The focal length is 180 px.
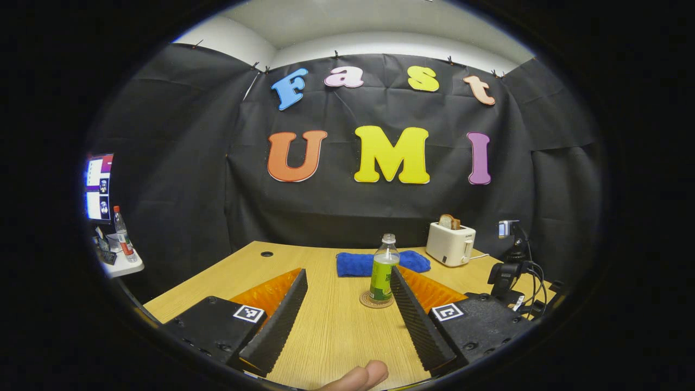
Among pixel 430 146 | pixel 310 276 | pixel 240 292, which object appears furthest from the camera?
pixel 430 146

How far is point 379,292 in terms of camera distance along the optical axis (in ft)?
1.091

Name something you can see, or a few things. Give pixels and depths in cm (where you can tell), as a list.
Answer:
- folded blue towel [355, 263]: 55.5 cm
- wooden table [336, 331]
- clear water bottle [381, 272]
- round coaster [369, 302]: 34.5 cm
- white toaster [449, 245]: 51.5 cm
- screen [98, 188]

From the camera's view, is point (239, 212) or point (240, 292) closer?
point (240, 292)

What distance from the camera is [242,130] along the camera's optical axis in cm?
75.6

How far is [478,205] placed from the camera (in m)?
0.625

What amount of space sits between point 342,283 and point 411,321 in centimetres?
42.0

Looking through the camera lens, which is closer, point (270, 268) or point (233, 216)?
point (270, 268)

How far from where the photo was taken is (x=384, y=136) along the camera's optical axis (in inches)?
27.50

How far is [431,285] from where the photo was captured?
3.92 inches

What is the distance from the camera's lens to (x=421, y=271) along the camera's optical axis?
0.501m

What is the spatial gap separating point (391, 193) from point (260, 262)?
60.0cm

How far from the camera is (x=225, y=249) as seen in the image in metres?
0.694

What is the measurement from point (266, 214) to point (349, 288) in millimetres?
559

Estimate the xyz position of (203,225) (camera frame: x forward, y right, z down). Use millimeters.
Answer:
(593, -680, 147)

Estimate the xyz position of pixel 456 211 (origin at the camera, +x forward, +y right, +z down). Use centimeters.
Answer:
(67.5, 50.2, 7.2)

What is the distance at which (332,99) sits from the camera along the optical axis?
0.750 meters

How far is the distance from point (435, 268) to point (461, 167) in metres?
0.513
